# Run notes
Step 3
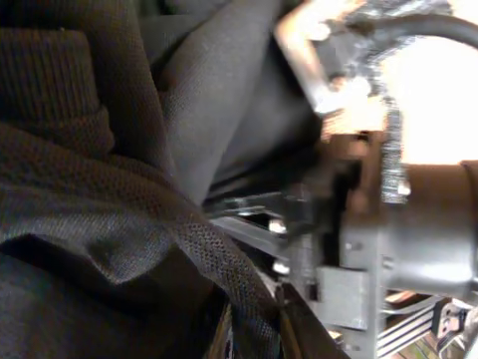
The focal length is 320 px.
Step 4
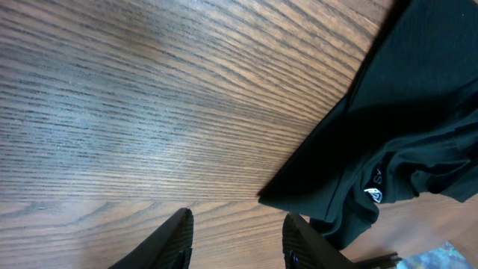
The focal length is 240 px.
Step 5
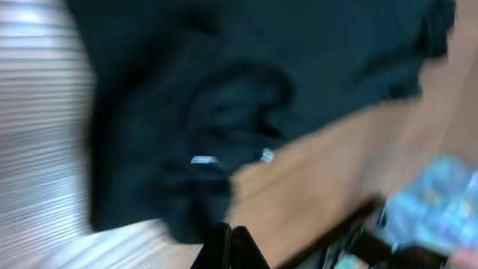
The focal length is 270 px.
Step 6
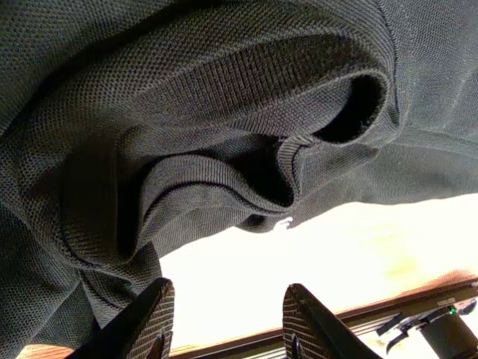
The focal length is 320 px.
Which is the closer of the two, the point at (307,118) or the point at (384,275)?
the point at (307,118)
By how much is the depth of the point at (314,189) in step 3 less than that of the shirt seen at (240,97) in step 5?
11 cm
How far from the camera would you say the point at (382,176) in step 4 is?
approx. 24 cm
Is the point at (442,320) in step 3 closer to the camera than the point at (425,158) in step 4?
no
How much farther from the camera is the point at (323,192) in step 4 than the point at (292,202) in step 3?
7 cm
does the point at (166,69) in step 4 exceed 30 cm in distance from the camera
no
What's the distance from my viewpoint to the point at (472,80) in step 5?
approx. 79 cm
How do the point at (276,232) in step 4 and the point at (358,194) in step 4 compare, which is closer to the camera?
the point at (358,194) in step 4
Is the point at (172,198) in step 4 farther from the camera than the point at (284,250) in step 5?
no
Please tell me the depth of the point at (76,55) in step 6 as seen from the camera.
approx. 7 cm
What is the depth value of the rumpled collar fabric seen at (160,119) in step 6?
approx. 9 cm
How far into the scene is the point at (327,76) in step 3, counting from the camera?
approx. 12 cm
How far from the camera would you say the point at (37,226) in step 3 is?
approx. 8 cm
